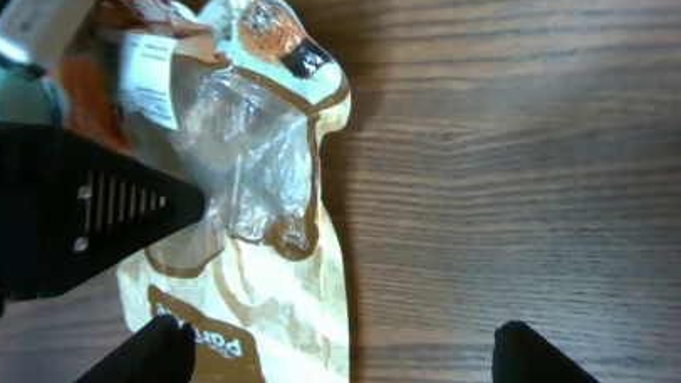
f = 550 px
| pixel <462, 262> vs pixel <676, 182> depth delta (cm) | 4.9 |
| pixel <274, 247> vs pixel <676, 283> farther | pixel <274, 247> |
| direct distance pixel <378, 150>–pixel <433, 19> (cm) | 6.1 |
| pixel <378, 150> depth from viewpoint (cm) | 23.8 |
